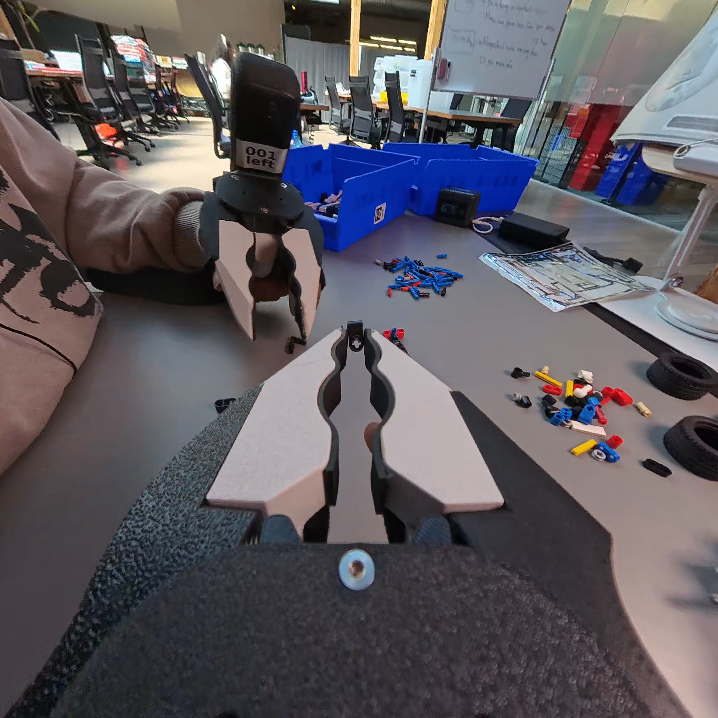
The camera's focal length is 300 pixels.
depth order pixel x=414, y=275 vs pixel x=264, y=554 - farther: pixel x=414, y=275
depth of pixel x=499, y=6 (centimetres): 214.1
pixel x=462, y=482 depth from viewpoint (centimetres): 6.8
pixel x=263, y=373 depth value (centimetres): 26.9
camera depth of pixel x=172, y=399 (centimetres): 24.1
pixel x=357, y=243 depth from viewpoint (centimetres): 50.4
pixel x=357, y=243 / pixel x=499, y=6 distance (centimetres): 300.7
